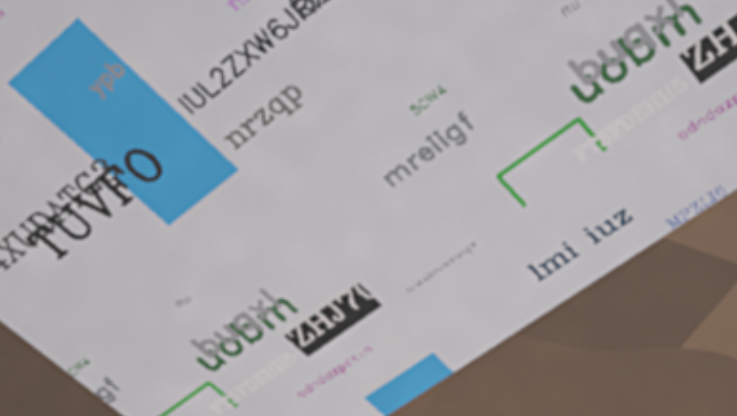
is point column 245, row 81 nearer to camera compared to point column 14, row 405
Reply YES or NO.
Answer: YES
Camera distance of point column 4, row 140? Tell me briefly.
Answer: Its depth is about 197 millimeters.
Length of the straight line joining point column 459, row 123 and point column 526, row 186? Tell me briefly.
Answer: Around 21 millimeters.
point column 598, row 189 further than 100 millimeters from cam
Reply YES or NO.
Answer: YES
